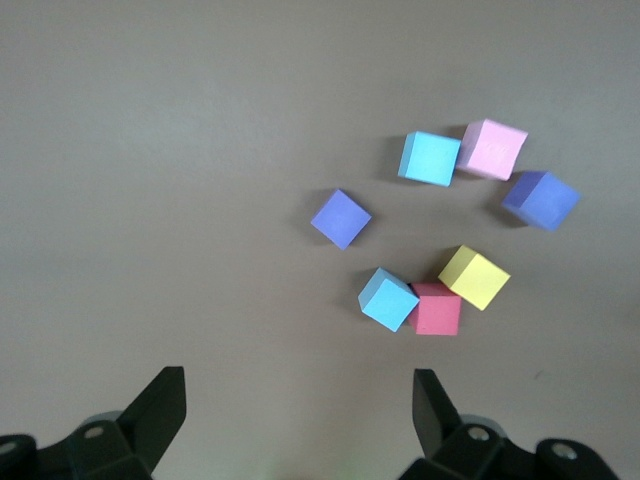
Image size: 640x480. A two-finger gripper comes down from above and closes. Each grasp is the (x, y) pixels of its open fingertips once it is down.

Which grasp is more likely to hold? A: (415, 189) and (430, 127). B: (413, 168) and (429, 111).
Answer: A

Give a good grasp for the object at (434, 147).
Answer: [[417, 189], [434, 129]]

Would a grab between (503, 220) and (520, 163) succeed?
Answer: No

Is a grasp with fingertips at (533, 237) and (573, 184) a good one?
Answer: Yes

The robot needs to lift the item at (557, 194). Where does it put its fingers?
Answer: [[520, 227], [556, 174]]

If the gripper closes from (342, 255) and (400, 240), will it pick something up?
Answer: No

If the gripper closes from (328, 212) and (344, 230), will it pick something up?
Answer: No

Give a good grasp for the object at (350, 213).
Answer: [[318, 199], [361, 235]]

